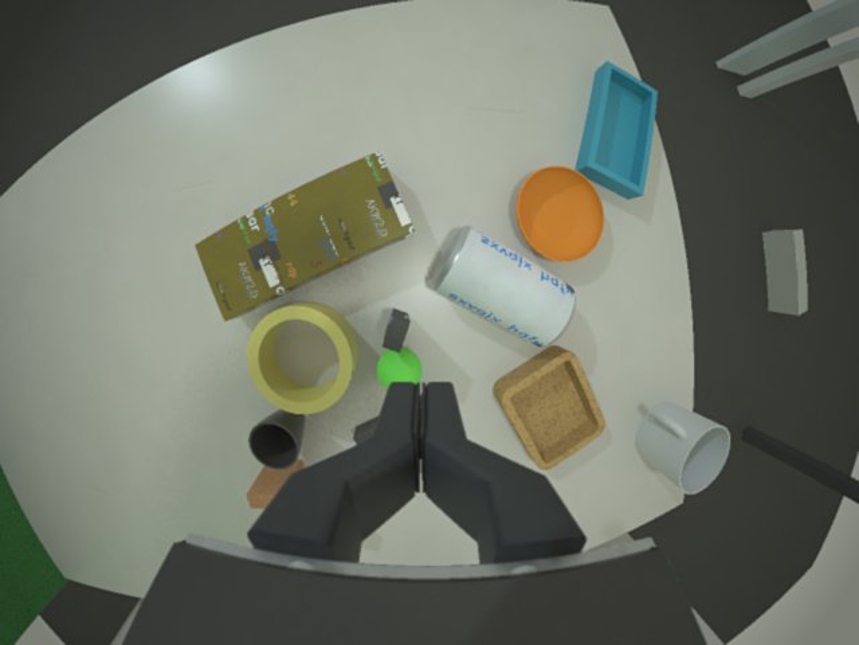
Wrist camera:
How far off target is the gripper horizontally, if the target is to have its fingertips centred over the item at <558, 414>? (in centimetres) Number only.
18
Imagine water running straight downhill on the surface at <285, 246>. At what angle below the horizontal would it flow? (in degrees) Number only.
0
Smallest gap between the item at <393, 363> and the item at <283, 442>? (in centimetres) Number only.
9
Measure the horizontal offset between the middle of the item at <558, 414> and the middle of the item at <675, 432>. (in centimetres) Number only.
19
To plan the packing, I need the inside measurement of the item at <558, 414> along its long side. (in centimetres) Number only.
10
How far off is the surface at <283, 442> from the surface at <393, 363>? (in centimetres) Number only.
15
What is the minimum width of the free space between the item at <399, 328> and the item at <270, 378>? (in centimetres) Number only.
3
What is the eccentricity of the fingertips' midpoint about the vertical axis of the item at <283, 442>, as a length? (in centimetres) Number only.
16
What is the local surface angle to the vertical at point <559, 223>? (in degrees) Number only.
90
